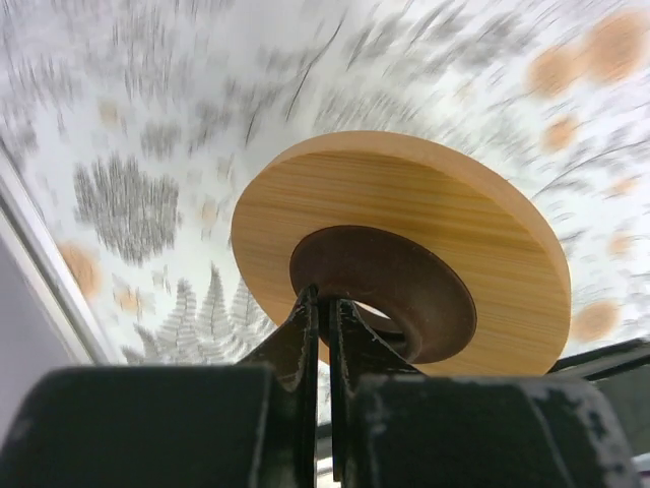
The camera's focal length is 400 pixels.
The point at (399, 112) and the point at (118, 15): which of them is farther from the lens?
Answer: point at (399, 112)
The point at (296, 192): more than 7cm from the lens or not? Yes or no?
Answer: yes
How far is the point at (365, 151) from me, looking through this camera in cm? Digits only.
Answer: 10.8
how far away is the point at (296, 192) from the point at (323, 98)
In cm, please. Digits only.
Answer: 11.5
Determine whether the point at (555, 161) or the point at (323, 98) is closer to the camera.
Answer: point at (323, 98)
Find the depth of the point at (78, 122). In cm, please. Digits only.
Answer: 20.9
